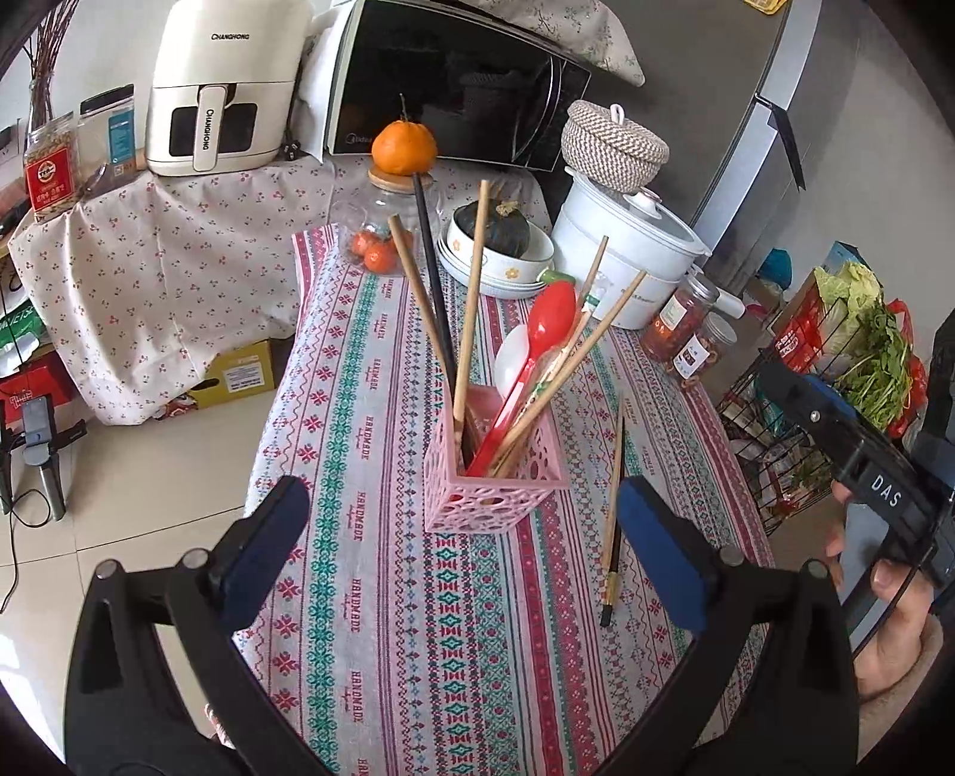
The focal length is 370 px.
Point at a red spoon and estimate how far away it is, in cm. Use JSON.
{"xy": [552, 316], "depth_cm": 21.1}
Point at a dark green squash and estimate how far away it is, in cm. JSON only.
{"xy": [508, 230], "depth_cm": 43.6}
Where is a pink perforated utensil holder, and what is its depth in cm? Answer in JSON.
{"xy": [459, 505], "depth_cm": 22.8}
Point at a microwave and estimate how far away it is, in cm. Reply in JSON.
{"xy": [492, 90], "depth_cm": 45.5}
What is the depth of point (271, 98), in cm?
34.9
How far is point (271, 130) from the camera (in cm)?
39.2
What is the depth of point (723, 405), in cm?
59.0
